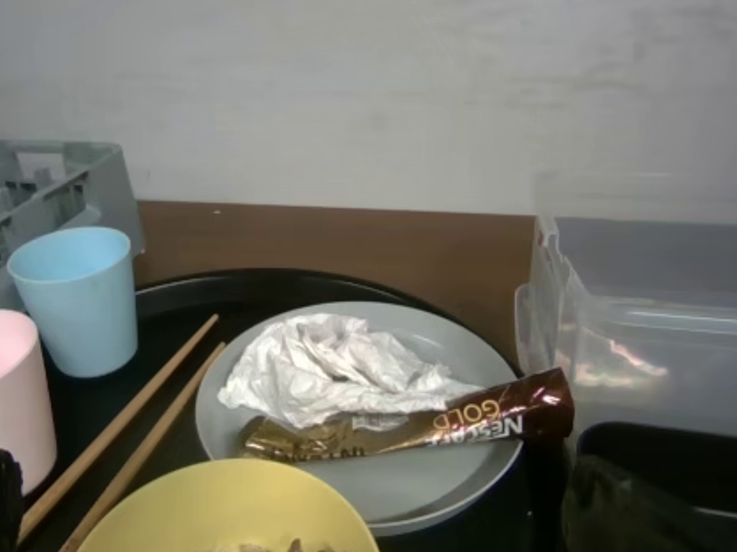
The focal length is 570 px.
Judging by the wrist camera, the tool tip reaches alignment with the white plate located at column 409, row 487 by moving down.
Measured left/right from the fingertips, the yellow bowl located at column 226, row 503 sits 2.9cm left.
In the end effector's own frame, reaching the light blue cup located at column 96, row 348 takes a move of 12.6cm left, 12.5cm down and 24.1cm forward.
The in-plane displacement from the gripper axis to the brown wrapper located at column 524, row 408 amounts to 11.1cm right and 10.0cm down.
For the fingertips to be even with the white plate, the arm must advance 15.0cm.
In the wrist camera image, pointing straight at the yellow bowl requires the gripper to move down.
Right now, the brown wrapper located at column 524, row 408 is 21.2cm from the gripper tips.
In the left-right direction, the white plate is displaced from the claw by 6.1cm right.
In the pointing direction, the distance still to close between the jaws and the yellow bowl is 11.7cm.
